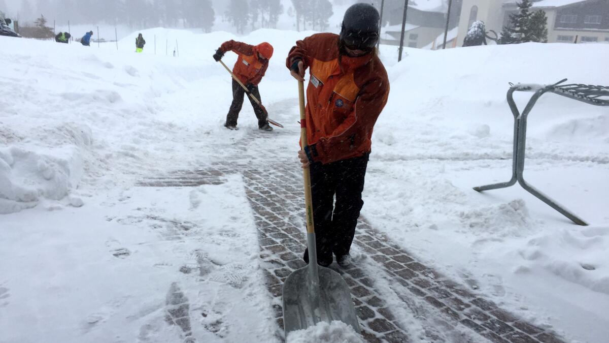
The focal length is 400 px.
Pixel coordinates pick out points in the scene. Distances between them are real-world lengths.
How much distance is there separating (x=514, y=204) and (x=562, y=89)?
50.4 inches

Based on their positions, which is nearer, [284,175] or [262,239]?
[262,239]

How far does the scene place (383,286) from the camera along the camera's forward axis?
9.90 ft

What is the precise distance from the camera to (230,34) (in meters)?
43.2

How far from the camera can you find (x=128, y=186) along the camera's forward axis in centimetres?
453

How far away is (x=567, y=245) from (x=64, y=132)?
5.44 metres

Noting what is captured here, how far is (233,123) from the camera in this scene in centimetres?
819

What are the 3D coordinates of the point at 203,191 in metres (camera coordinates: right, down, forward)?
(-1.16, 0.23, 4.66)

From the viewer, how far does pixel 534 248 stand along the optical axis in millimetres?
3465

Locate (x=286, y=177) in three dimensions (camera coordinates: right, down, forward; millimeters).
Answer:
(-236, 75, 5441)

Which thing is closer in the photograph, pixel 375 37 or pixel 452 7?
pixel 375 37

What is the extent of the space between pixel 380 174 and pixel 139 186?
10.2 ft

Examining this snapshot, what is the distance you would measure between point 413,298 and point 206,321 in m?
1.44

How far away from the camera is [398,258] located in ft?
11.3

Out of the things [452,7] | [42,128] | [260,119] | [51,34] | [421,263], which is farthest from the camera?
[452,7]

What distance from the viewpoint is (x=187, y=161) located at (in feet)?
19.3

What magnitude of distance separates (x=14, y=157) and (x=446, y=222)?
4255 millimetres

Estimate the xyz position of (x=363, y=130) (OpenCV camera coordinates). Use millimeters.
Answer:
(390, -274, 2688)

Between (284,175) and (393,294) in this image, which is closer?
(393,294)

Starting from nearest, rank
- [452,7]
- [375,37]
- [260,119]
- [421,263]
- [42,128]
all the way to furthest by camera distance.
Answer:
1. [375,37]
2. [421,263]
3. [42,128]
4. [260,119]
5. [452,7]

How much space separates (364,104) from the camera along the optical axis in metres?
2.55

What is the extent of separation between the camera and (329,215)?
10.2ft

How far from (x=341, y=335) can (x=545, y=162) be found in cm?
561
